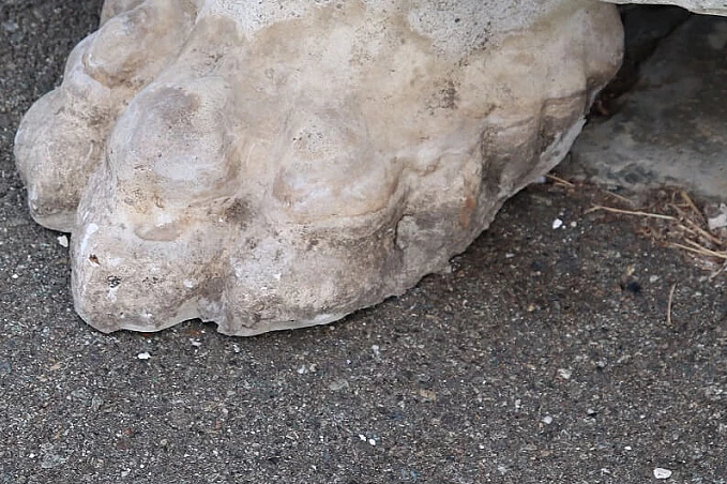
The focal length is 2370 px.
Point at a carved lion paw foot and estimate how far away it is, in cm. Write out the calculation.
Location: (296, 121)
Opposite edges: (28, 182), (617, 47)
Apparent size = √((617 - 28)² + (182 - 47)²) = 604 px
Real size ≈ 27.0 cm
Distance from the camera = focal length × real size / apparent size = 2370 × 27.0 / 604 = 105.9 cm
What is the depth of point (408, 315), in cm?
107.3
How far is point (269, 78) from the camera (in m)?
1.064
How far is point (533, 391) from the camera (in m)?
1.045
